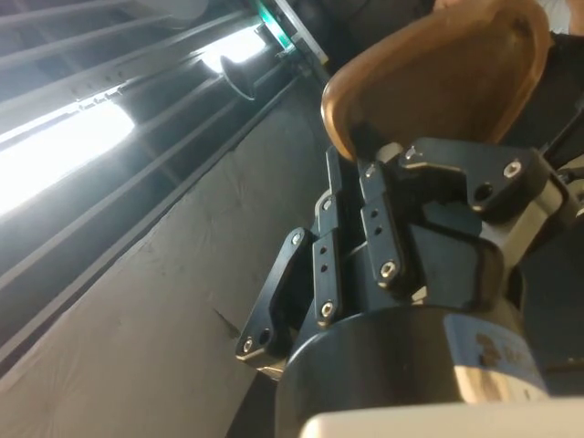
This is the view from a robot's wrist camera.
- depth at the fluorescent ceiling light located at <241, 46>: 380 cm
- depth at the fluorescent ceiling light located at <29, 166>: 197 cm
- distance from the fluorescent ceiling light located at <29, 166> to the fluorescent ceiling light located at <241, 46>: 217 cm
